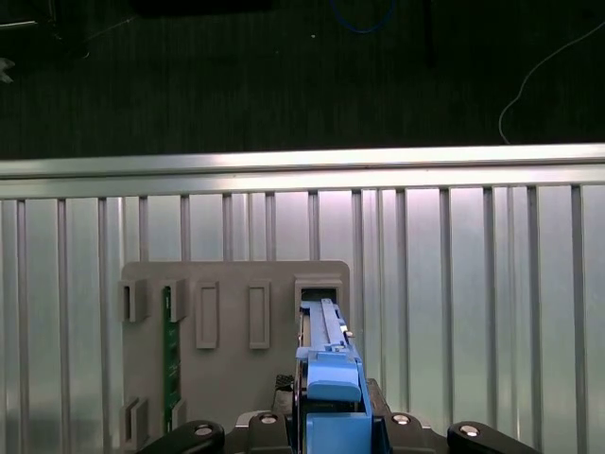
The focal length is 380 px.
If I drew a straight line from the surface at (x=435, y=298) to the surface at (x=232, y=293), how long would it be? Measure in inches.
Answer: Around 7.2 inches, point to point.
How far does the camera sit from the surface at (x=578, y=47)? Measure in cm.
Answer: I'd estimate 109.8 centimeters.
